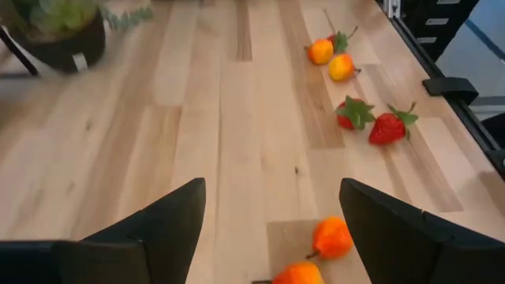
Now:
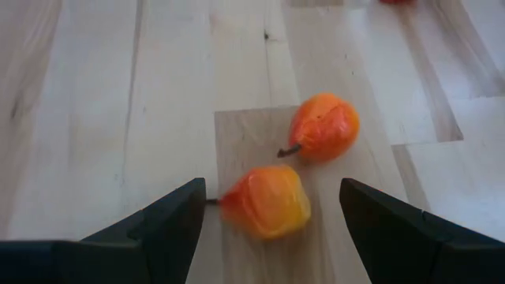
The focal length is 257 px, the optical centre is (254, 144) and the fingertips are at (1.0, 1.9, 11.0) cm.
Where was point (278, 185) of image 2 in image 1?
[307, 277]
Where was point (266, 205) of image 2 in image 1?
out of view
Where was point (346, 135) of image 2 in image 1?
[345, 245]
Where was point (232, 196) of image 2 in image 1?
[279, 281]
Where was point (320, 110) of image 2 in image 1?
[329, 229]
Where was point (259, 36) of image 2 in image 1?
[292, 171]
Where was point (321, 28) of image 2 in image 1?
[331, 165]
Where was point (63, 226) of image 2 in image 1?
out of view
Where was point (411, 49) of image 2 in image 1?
[392, 178]
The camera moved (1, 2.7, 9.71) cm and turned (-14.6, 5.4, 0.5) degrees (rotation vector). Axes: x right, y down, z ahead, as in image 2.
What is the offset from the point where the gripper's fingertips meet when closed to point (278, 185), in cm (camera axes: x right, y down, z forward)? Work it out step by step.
Same point in image 1: (307, 277)
Lens distortion: small
Corrected for the turn = (307, 277) rotated by (14.6, -5.4, -0.5) degrees = (279, 201)
Shift in y = 201 - 185 = 16 px
Pixels from centre = 201 - 144 = 57 px
Depth = (focal length * move down - pixels from centre * move ahead) / shift = (257 * 2.7 - 57 * 9.71) / 16 = (693.9 - 553.47) / 16 = 140.43 / 16 = 8.8 cm
Right of the camera = (x - centre x) * depth / focal length = (278 - 254) * 8.8 / 257 = 0.8 cm
Down from the camera = (y - centre y) * depth / focal length = (185 - 144) * 8.8 / 257 = 1.4 cm
Offset = (right, down, depth) - fingertips = (0.8, 1.4, 8.8) - (1.0, 1.9, 11.0) = (-0.2, -0.5, -2.2) cm
If I closed now, would that point be between the fingertips? maybe
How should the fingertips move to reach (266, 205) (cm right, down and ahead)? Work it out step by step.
Same point in image 1: out of view, so can't triangulate
Depth: about 9.1 cm
Right of the camera = (x - centre x) * depth / focal length = (266 - 254) * 9.1 / 257 = 0.4 cm
Down from the camera = (y - centre y) * depth / focal length = (205 - 144) * 9.1 / 257 = 2.2 cm
Offset = (right, down, depth) - fingertips = (0.4, 2.2, 9.1) - (1.0, 1.9, 11.0) = (-0.6, 0.3, -1.9) cm
If I closed now, would that point be between the fingertips? yes
